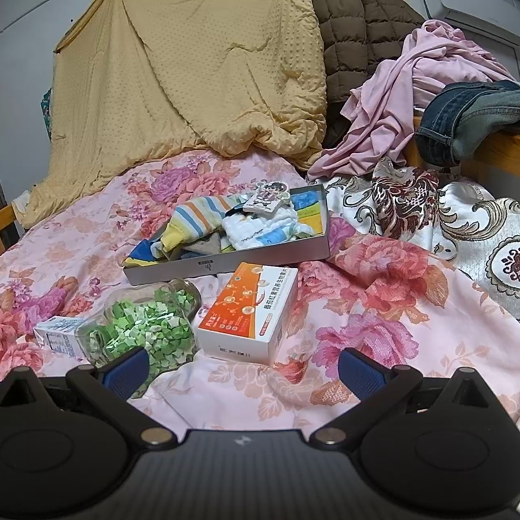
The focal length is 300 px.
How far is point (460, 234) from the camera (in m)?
0.260
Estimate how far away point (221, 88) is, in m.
0.894
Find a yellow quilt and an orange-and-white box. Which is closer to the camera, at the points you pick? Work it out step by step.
Yellow quilt: pixel (152, 78), depth: about 91.0 cm
Orange-and-white box: pixel (243, 325), depth: about 29.5 cm
Comparison: 29.5 < 91.0
Closer: orange-and-white box
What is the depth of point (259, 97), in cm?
86.3
